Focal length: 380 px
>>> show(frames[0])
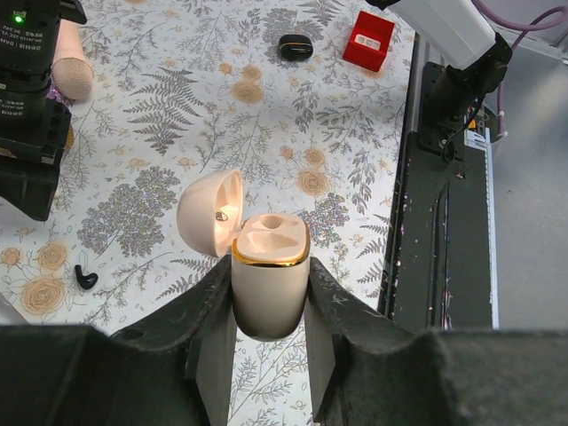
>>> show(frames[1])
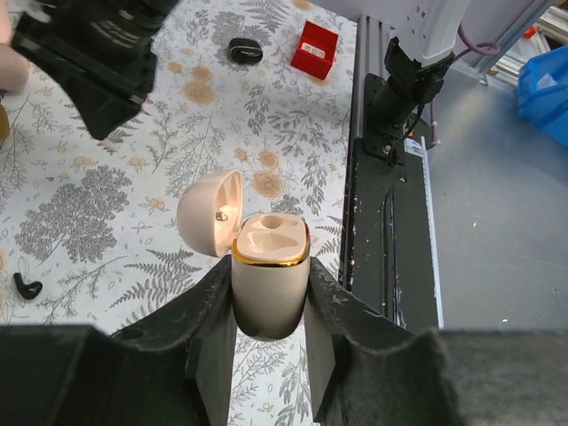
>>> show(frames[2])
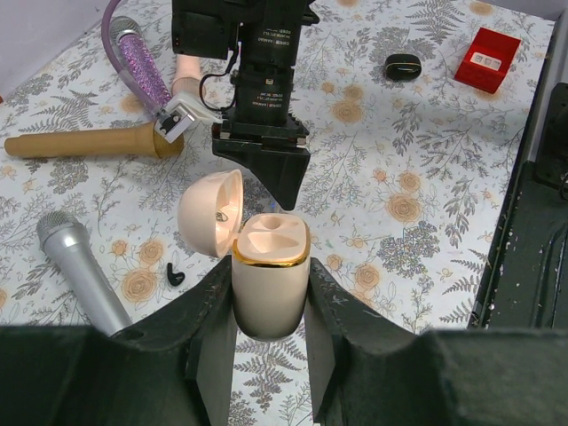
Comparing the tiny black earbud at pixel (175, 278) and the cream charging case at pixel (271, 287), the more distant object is the tiny black earbud.
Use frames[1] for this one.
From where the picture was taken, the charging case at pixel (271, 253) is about 11 centimetres away.
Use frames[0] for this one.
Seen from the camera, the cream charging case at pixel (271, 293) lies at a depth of 11 centimetres.
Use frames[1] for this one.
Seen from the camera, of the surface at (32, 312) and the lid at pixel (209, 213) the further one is the surface at (32, 312).
